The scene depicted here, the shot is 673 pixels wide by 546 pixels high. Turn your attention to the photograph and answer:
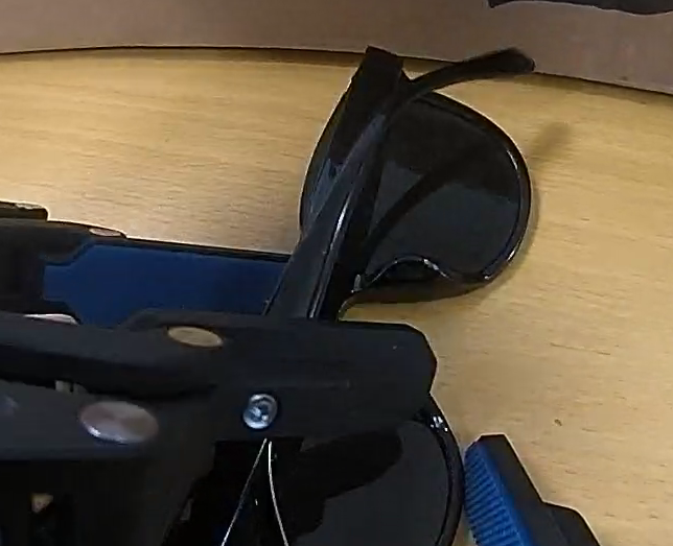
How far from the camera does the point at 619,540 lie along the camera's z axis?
0.367ft

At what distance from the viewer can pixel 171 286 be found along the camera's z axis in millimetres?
118

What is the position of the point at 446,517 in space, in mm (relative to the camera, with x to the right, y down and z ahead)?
(21, 46, 115)

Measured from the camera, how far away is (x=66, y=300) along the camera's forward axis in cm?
11.0

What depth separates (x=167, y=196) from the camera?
0.174 metres

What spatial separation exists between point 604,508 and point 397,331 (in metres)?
0.061

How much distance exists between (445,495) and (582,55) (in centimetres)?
12.0

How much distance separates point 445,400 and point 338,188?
5.0 cm

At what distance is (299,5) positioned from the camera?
0.173 m

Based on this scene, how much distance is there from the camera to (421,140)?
0.485 feet

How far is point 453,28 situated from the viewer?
167 mm

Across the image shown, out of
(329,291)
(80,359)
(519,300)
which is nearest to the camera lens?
(80,359)

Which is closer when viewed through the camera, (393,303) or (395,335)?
(395,335)

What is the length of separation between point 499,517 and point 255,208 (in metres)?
0.103

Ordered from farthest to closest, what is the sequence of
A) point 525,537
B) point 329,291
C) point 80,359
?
1. point 329,291
2. point 525,537
3. point 80,359

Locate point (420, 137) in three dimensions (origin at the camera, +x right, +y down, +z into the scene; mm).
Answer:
(20, -32, 148)

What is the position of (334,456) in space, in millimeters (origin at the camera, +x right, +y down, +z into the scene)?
(0, 35, 118)

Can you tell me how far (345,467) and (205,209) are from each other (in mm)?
84

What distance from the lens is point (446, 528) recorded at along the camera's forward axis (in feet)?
0.372

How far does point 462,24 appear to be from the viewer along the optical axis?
164 millimetres

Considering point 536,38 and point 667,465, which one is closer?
point 667,465

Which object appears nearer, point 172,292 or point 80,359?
point 80,359

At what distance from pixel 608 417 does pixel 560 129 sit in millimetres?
80
